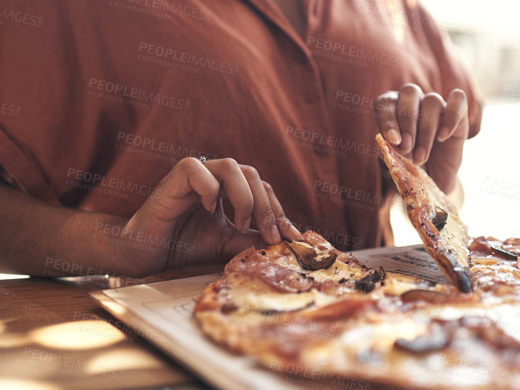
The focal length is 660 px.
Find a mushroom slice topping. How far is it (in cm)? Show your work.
Location: (311, 256)
Edge pixels: (286, 244), (332, 263)
Span in the image = √((332 − 286)² + (263 − 244)²) = 50 px
Physical span ≈ 4.2 cm
Depth = focal length × physical span / span in the image = 660 × 4.2 / 50 = 55.4 cm
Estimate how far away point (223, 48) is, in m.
0.66
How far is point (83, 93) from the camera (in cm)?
63.8
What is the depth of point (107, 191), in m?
0.64
